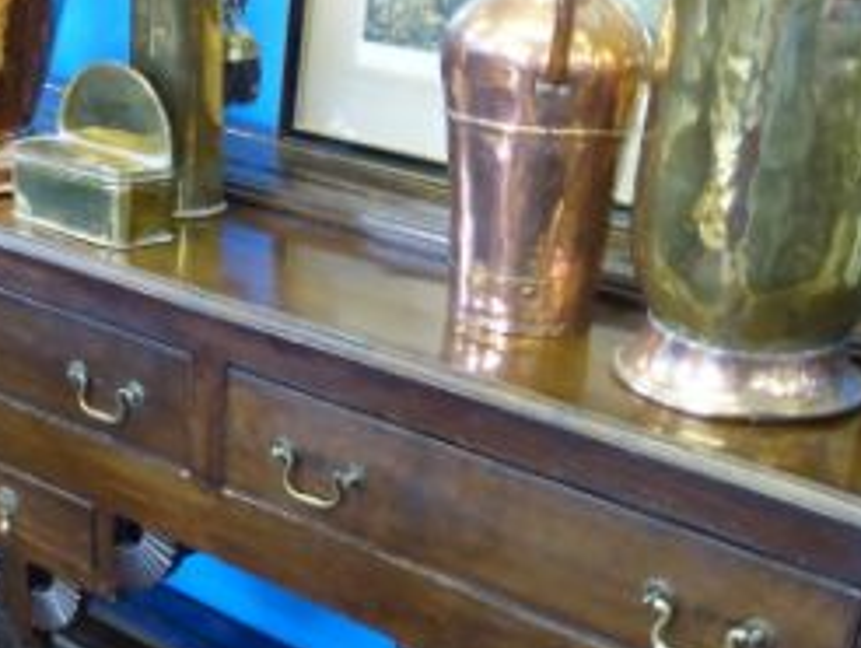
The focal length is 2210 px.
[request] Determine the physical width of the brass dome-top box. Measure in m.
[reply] 0.18 metres.
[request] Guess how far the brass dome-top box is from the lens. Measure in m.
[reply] 2.20 metres.
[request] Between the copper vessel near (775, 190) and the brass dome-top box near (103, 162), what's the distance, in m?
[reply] 0.72 metres.
